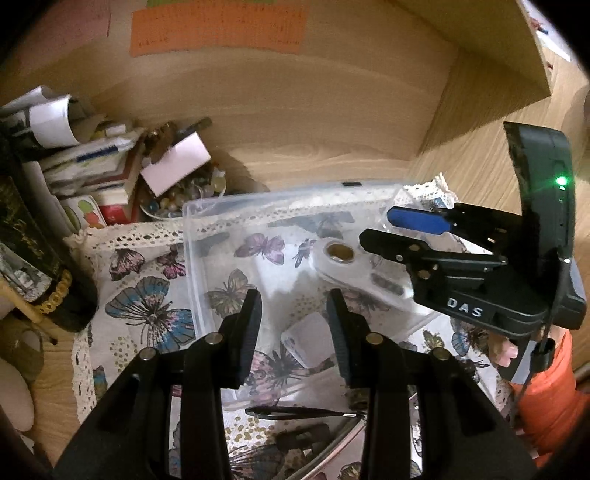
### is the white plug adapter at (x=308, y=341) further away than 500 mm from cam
no

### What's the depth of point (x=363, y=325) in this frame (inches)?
3 in

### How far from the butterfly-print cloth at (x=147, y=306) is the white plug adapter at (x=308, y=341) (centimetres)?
15 cm

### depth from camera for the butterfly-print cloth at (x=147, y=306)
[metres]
0.17 m

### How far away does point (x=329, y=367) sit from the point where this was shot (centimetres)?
17 cm

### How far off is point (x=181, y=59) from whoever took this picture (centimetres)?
17 cm

